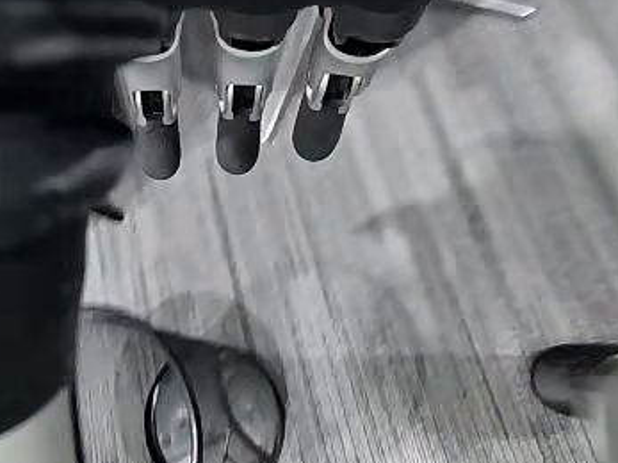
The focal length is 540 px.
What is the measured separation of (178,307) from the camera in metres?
0.682

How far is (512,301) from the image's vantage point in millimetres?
585

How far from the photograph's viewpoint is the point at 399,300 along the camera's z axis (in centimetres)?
61.2

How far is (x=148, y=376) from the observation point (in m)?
0.658

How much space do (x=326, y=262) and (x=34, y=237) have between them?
0.588 meters

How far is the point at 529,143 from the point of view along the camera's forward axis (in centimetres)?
60.3

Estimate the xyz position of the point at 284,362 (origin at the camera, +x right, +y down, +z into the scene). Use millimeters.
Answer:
(-31, 151, 635)

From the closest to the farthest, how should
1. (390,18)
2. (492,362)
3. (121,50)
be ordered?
(121,50) < (390,18) < (492,362)

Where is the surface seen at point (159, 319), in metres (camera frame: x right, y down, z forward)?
(-0.195, 0.116, 0.686)

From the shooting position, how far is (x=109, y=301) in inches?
27.97

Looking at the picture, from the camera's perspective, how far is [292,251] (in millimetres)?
654

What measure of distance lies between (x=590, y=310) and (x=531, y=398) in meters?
0.099

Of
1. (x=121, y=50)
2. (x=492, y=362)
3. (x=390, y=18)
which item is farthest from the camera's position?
(x=492, y=362)

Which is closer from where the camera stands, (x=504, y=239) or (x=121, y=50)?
(x=121, y=50)

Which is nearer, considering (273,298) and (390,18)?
(390,18)

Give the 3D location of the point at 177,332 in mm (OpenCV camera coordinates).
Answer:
(-169, 129, 677)

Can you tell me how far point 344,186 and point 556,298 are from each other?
23.8 cm

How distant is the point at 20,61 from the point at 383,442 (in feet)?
1.974

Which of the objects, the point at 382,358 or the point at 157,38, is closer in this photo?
the point at 157,38

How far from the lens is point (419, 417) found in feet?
1.926

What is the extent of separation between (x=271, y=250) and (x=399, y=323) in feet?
0.549

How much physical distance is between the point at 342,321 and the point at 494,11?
38.6 cm

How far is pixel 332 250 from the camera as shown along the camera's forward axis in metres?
0.641
